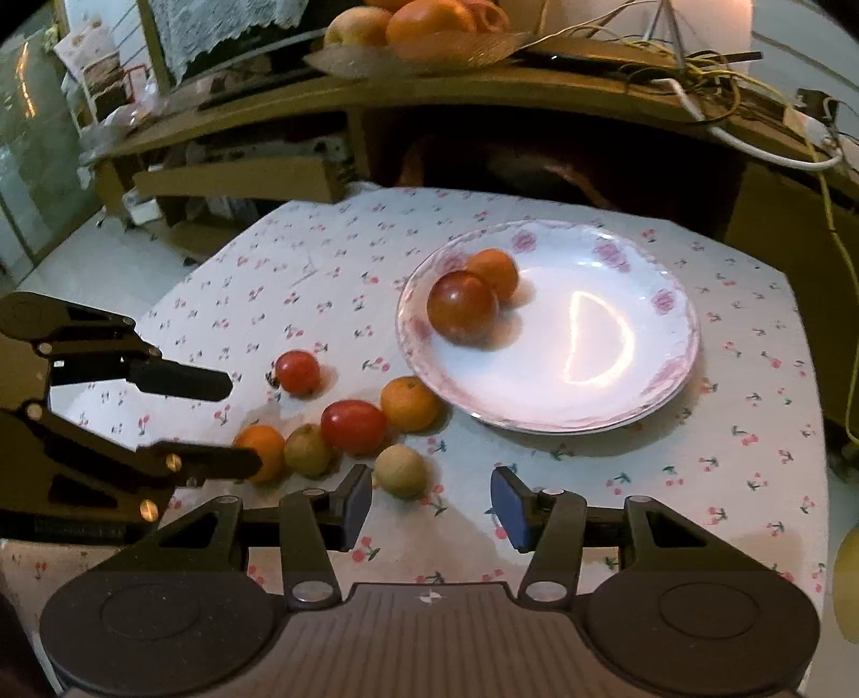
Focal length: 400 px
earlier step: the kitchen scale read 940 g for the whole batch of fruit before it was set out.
Not the length, the width: how wide is the pale brownish fruit located at [399, 471]? [meters]

0.029 m

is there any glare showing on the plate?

yes, a bright curved reflection

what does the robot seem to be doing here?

it looks like it's moving small fruits from the tablecloth onto the plate.

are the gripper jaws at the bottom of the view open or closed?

open

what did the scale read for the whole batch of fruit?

the scale read 940 g.

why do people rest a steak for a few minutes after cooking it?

so it keeps more of its juices

